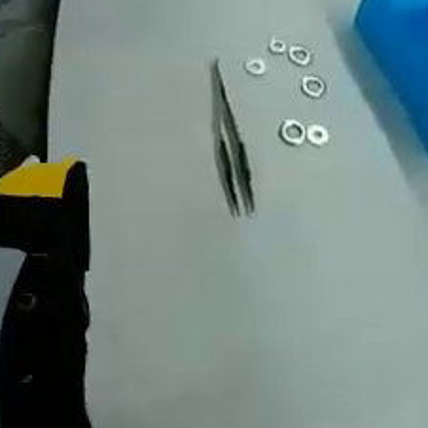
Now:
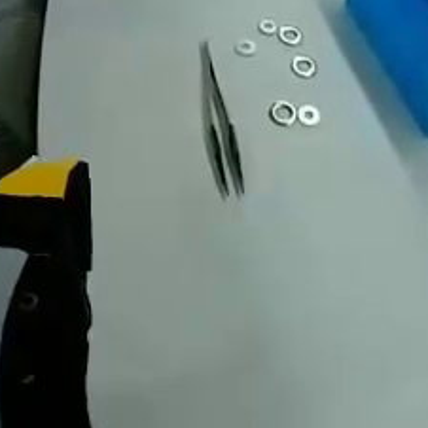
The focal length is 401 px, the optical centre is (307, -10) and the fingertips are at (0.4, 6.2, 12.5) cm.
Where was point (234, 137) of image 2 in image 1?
[244, 156]
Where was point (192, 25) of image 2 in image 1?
[201, 44]
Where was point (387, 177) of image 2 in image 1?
[393, 196]
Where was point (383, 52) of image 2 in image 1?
[392, 72]
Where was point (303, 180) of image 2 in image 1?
[312, 199]
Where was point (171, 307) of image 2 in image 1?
[177, 323]
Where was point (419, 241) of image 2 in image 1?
[423, 258]
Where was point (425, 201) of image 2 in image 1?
out of view
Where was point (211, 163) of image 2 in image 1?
[221, 181]
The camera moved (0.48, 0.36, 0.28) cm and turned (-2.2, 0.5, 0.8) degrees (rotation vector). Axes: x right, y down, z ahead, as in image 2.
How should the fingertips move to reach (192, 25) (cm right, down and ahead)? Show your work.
Match in image 1: (201, 44)
Lens distortion: small
With the camera's turn undone = (201, 44) rotated by (2.2, -0.5, -0.8) degrees = (198, 30)
Parallax in x = 198 − 192 = 6 px, too small to triangulate
Depth by eye ≈ 31.1 cm
Right of the camera ≈ -9.3 cm
Down from the camera ≈ 2.8 cm
Offset = (right, down, depth) − fingertips = (-9.3, 2.8, 31.1) − (0.4, 6.2, 12.5) = (-9.7, -3.4, 18.6) cm
Between the fingers? no
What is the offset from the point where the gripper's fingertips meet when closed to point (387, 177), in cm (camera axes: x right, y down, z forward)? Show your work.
Match in image 1: (393, 196)
Lens distortion: too large to triangulate
Depth by eye ≈ 25.0 cm
Right of the camera ≈ 5.4 cm
Down from the camera ≈ 12.8 cm
Offset = (right, down, depth) − fingertips = (5.4, 12.8, 25.0) − (0.4, 6.2, 12.5) = (5.0, 6.6, 12.5) cm
Between the fingers? no
